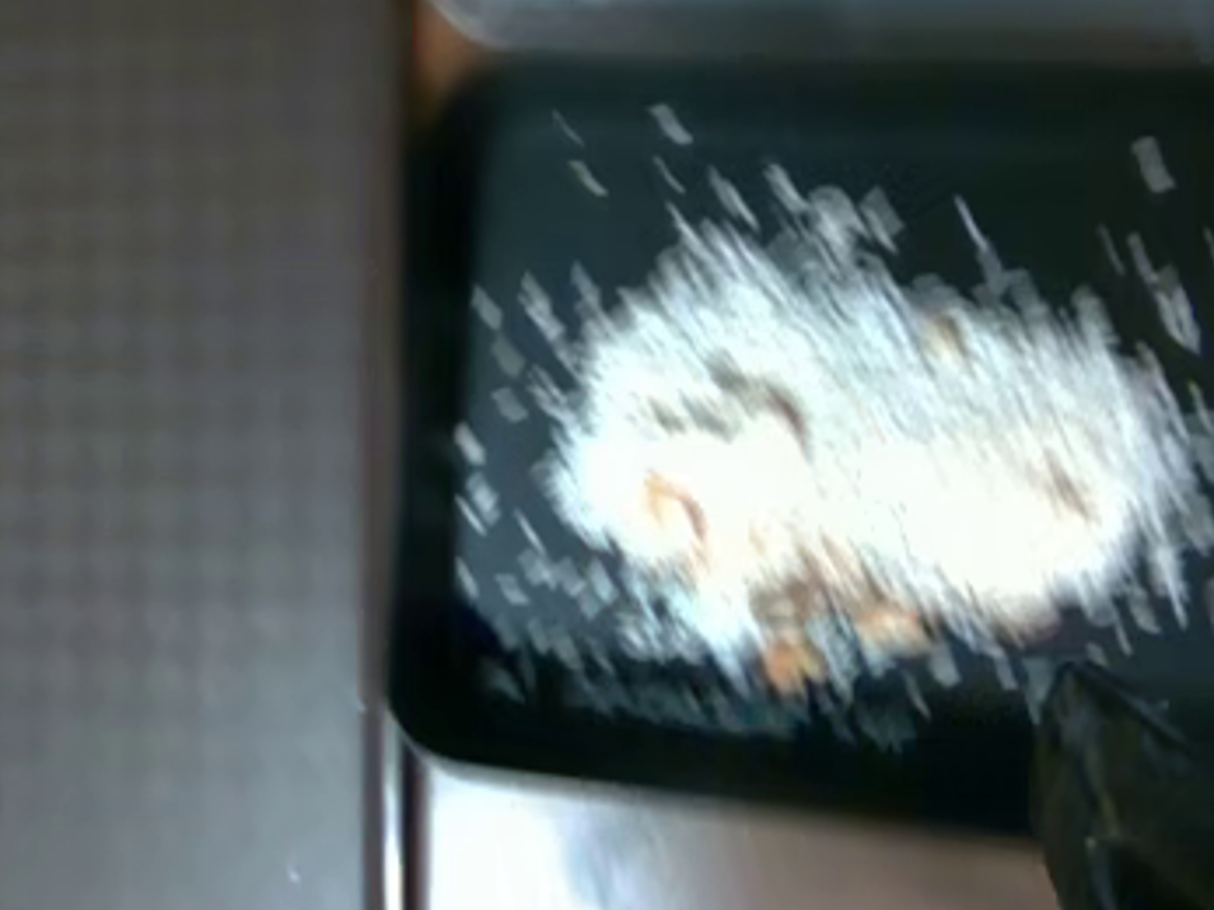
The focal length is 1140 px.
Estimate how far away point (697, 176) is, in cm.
31.7
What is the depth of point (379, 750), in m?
0.334
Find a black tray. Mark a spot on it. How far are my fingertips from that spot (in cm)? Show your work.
Where the fingertips would meet: at (455, 758), depth ≈ 9.5 cm
Black tray: at (1002, 138), depth ≈ 29.9 cm
Ahead = object depth - fingertip depth = 29.9 - 9.5 = 20.4 cm
Right of the fingertips ≈ 14.4 cm
Down from the fingertips ≈ -8.8 cm
Distance = √(ahead² + right² + down²) = √(20.4² + 14.4² + (-8.8)²) = 26.5 cm
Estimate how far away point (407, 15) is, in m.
0.332
